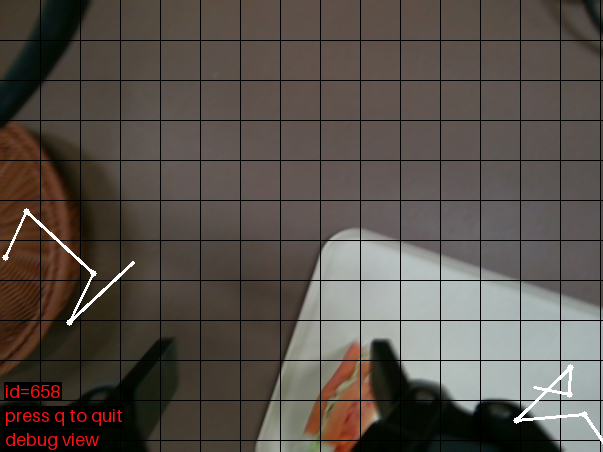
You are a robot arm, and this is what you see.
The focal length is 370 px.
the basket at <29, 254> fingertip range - 0.371 metres.
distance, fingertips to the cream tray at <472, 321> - 0.252 metres.
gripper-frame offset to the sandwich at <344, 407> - Right by 0.045 metres, down by 0.108 metres, forward by 0.110 metres.
